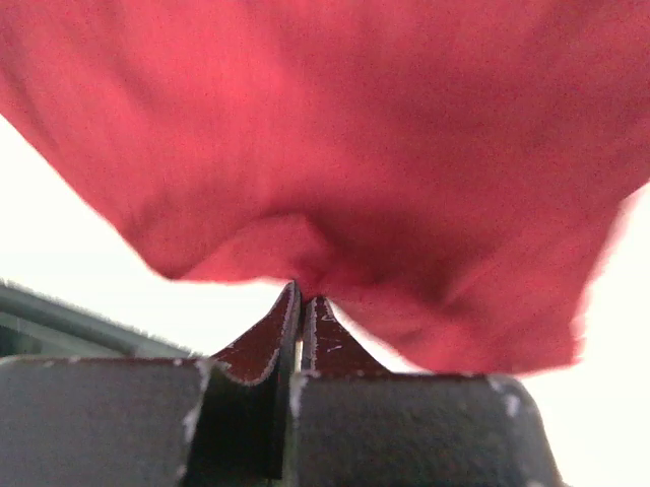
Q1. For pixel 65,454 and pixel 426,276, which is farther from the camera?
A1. pixel 426,276

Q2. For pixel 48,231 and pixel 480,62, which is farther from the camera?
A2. pixel 48,231

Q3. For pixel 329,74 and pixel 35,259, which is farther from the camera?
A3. pixel 35,259

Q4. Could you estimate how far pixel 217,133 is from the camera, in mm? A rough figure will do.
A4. 166

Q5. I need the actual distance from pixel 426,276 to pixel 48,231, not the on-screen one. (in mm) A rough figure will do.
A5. 185

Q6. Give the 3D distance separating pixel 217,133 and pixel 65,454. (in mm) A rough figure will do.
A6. 152

